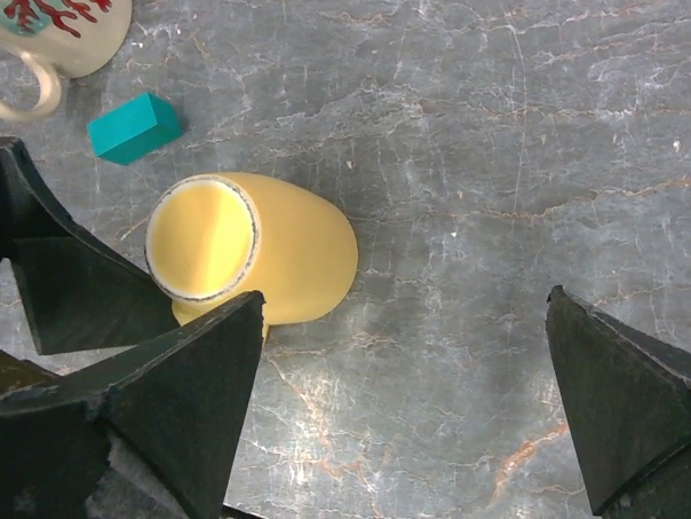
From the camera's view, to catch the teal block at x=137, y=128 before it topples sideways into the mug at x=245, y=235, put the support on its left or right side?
Right.
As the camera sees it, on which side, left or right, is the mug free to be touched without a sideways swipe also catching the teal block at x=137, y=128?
Right.
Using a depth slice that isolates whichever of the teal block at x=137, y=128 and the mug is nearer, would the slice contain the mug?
Yes.
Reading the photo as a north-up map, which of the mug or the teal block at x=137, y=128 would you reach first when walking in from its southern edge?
The mug.
